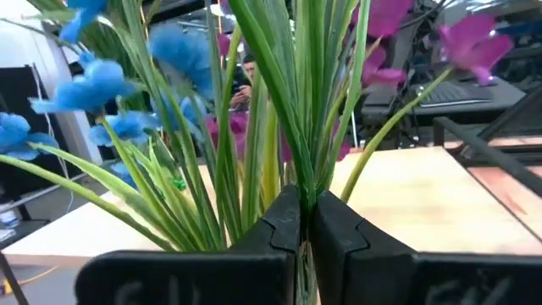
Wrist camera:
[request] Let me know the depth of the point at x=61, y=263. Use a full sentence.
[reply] The z-distance from the camera to the point at x=61, y=263 is 22.2 centimeters.
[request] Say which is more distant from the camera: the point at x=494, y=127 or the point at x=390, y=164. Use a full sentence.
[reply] From the camera's viewpoint, the farther of the point at x=494, y=127 and the point at x=390, y=164 is the point at x=494, y=127.
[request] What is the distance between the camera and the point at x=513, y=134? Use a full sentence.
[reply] The distance between the lens and the point at x=513, y=134 is 53.8 centimeters.
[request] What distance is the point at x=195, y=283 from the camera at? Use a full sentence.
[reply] The estimated depth of the point at x=195, y=283 from the camera is 3.6 centimeters.
